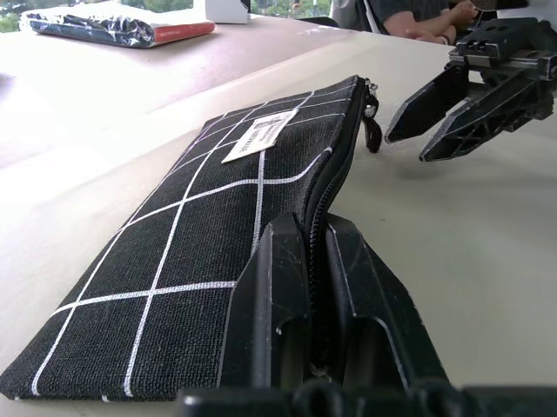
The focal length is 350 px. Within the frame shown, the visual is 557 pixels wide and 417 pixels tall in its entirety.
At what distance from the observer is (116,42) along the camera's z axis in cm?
43.0

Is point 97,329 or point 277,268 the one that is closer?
point 277,268

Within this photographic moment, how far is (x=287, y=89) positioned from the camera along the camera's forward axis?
1.166 feet

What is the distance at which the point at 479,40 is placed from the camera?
214 millimetres

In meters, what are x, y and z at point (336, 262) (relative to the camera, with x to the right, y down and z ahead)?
(0.012, 0.010, 0.069)

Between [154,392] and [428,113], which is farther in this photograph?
[428,113]

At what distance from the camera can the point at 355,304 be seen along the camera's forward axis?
0.201ft

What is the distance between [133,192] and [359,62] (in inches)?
14.25

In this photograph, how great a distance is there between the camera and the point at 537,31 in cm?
20.4

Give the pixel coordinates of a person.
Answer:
(417, 13)

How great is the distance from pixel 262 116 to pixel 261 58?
0.888 ft

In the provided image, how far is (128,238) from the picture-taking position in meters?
0.15

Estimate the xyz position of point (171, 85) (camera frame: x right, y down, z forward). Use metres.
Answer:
(-0.109, -0.128, 0.349)

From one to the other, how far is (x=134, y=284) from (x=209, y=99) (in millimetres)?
241

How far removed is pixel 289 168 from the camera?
13.1 cm

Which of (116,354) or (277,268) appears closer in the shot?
(277,268)

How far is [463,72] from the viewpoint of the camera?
234 mm

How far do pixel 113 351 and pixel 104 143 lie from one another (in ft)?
0.62
